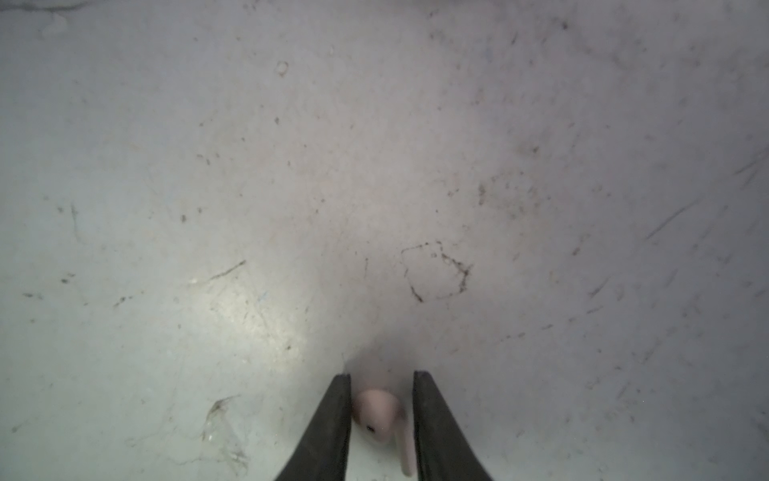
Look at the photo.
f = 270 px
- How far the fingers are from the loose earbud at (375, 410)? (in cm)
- 0.7 cm
